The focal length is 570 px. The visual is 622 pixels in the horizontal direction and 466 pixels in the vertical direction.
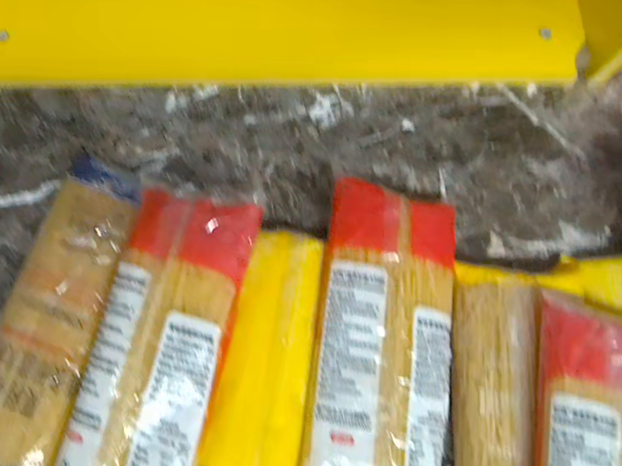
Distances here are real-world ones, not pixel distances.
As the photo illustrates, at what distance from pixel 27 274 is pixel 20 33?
0.633 feet

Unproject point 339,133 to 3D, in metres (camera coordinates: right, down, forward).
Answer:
(0.018, -0.072, 0.433)

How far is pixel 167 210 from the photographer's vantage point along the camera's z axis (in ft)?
1.152

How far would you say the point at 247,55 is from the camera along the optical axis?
0.435 m

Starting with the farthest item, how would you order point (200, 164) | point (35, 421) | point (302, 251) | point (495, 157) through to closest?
point (495, 157) > point (200, 164) > point (302, 251) > point (35, 421)

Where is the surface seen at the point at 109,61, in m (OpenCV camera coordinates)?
(-0.159, -0.126, 0.417)

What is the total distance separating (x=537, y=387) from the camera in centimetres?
36.4

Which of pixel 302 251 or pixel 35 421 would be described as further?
pixel 302 251

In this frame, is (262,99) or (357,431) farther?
(262,99)

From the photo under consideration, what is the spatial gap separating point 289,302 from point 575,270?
19.1cm

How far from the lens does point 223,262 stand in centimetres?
34.2

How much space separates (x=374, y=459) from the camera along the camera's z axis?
33.3 centimetres

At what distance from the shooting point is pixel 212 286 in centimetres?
33.7

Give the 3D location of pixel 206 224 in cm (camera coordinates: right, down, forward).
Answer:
(-6.7, -0.6, 34.6)

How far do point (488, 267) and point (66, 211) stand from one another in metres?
0.281

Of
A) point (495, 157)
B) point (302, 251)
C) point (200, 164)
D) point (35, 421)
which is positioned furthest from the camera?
point (495, 157)

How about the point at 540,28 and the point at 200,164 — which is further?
the point at 540,28

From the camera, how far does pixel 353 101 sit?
442 millimetres

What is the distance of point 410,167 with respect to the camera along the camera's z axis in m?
0.432

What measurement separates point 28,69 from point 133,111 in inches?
3.49

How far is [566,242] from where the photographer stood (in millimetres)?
430

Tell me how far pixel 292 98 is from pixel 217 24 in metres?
0.084

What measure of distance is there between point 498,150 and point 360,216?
13.7cm
